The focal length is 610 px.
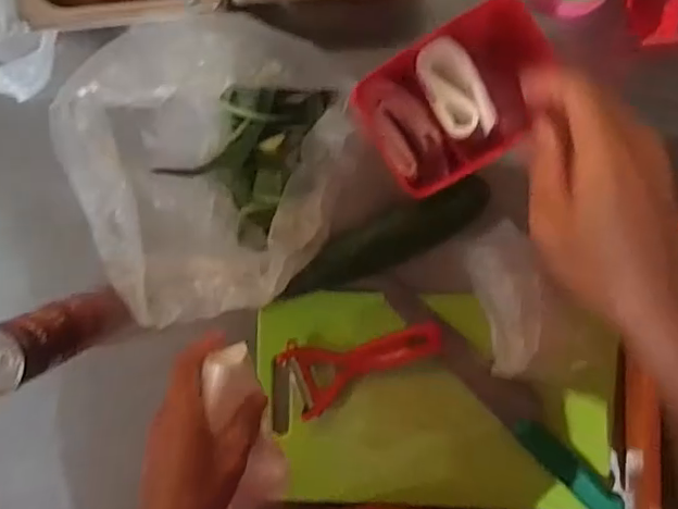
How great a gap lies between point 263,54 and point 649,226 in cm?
27.8

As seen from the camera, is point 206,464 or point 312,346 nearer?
point 206,464

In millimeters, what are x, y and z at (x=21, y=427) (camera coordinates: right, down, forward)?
(-309, 169, 594)

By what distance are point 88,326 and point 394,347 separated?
273 mm

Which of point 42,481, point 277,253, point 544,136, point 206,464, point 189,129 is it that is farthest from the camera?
point 42,481

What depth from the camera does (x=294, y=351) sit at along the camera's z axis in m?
0.55

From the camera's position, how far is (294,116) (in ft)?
1.75

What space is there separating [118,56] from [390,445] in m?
0.40

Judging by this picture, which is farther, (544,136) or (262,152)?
(262,152)

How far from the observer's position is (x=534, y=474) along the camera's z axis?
0.56 m

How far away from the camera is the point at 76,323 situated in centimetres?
52.2

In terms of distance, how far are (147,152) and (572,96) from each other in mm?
352

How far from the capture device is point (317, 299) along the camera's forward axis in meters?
0.57

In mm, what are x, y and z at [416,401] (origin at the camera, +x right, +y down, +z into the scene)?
(72, 137, 566)

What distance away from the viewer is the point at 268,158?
1.767 ft

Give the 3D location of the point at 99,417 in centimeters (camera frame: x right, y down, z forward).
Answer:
(-24.3, 16.5, 62.0)

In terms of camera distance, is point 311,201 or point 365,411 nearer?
point 311,201

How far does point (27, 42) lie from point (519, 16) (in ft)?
1.36

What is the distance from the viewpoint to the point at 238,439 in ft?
1.44

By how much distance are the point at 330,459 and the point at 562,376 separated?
0.22 meters

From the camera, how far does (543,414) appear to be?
0.57 metres

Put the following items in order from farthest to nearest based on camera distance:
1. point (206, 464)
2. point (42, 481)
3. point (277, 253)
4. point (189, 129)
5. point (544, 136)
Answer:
point (42, 481) > point (189, 129) > point (277, 253) > point (206, 464) > point (544, 136)

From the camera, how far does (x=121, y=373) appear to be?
0.63m
